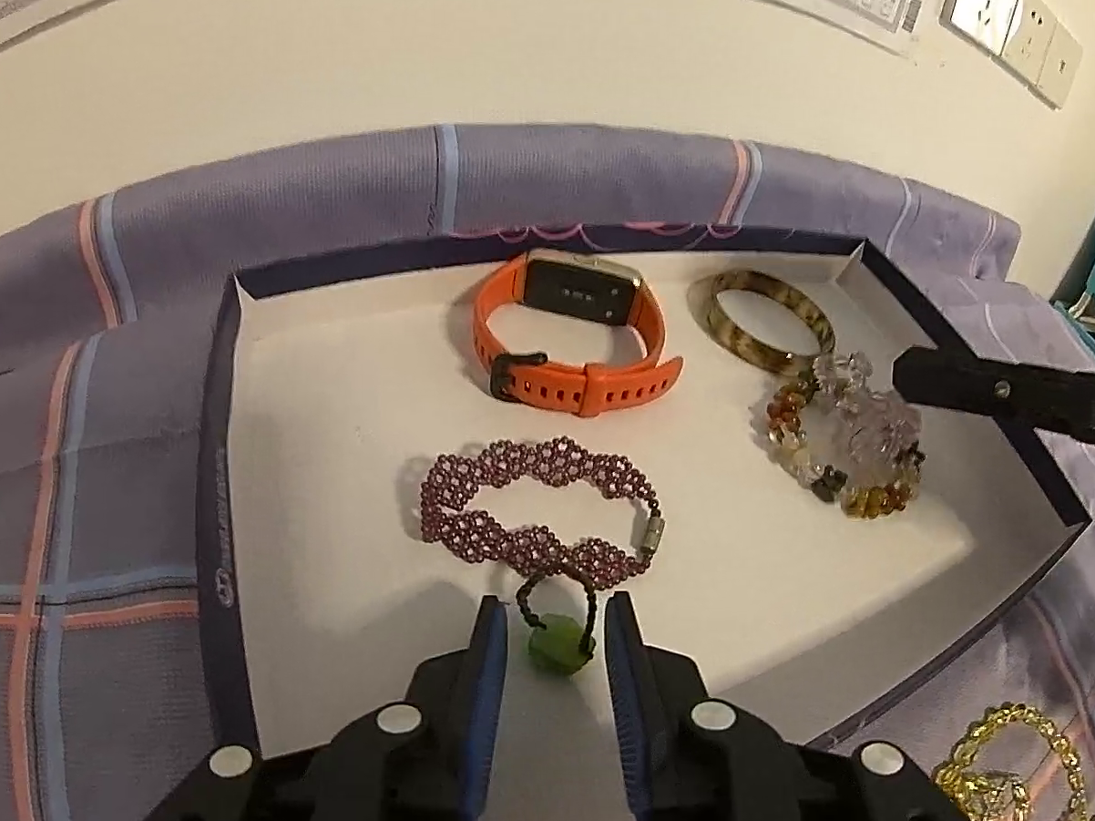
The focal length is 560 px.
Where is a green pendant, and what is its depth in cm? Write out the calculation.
Location: (557, 651)
Endpoints: (530, 635), (590, 655)
Size in pixels = √((590 − 530)² + (655 − 635)²) = 63 px
Actual size ≈ 1.5 cm
Distance from the camera = focal length × actual size ÷ size in pixels = 560 × 1.5 ÷ 63 = 13.3 cm
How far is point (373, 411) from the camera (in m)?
0.168
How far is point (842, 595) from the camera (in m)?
0.154
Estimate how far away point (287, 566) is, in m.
0.134
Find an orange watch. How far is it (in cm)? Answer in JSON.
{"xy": [597, 290], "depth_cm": 19.6}
